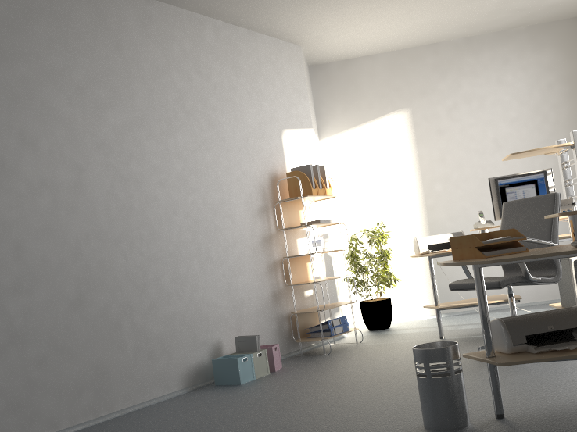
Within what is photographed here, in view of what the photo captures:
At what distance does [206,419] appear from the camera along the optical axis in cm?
398

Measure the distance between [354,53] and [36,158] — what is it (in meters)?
4.37

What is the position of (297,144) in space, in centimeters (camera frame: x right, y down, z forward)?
(9, -70, 680)

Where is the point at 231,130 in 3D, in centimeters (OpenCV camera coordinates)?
(-49, -74, 596)

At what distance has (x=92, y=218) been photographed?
454cm

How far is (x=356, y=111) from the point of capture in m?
7.84

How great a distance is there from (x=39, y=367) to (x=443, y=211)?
194 inches

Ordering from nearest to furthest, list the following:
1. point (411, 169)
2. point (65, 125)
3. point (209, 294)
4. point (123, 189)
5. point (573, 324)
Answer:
point (573, 324), point (65, 125), point (123, 189), point (209, 294), point (411, 169)

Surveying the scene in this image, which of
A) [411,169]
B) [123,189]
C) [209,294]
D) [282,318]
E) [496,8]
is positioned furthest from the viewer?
[411,169]

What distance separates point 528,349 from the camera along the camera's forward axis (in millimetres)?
3162

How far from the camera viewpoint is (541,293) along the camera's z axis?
7.51 meters

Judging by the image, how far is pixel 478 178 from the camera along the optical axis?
765 centimetres

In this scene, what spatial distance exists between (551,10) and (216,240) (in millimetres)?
4324

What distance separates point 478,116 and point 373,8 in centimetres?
202

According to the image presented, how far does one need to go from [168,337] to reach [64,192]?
1298 mm

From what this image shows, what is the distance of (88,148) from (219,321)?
5.62ft

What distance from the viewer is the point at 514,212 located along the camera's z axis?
16.3 feet

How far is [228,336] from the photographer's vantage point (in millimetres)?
5494

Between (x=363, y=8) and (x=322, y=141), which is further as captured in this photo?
(x=322, y=141)

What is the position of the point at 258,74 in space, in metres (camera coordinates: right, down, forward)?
(-0.28, -1.30, 6.42)

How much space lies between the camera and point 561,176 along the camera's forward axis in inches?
245

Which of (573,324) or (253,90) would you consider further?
(253,90)
